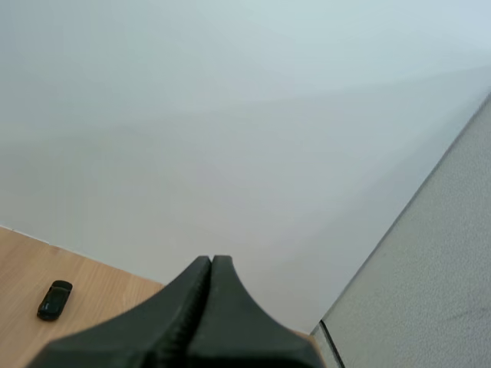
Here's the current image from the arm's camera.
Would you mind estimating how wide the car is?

1.1 inches.

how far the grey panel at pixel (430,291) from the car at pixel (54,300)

21.5 inches.

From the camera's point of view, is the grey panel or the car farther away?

The grey panel.

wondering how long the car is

2.4 inches.

